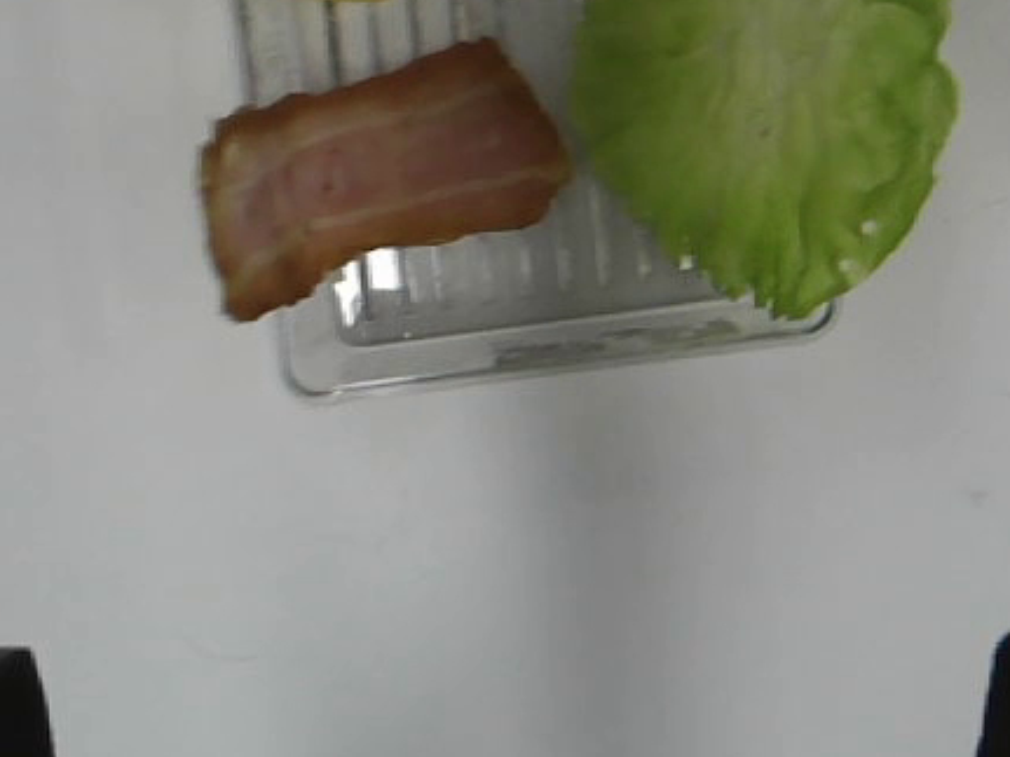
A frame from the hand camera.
<question>If the bacon is tapped gently on its left side as the camera sees it, so it shifts a bit, are the lettuce leaf and the bacon closer together or further apart afterwards?</question>
<answer>closer together</answer>
<question>Which side of the lettuce leaf needs a block so the bacon can't slide sideways into it, right or left, from the camera's view?</question>
<answer>left</answer>
